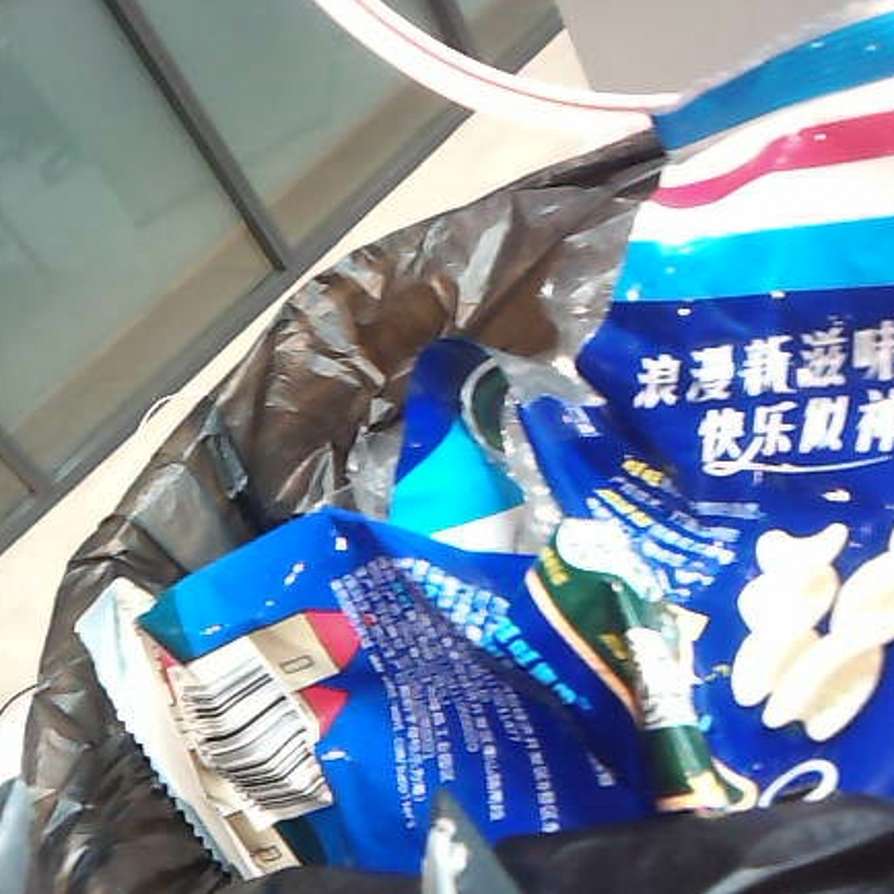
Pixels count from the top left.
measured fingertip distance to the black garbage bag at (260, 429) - 0.18 m
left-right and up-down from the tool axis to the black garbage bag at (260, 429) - left by 0.01 m / down by 0.06 m
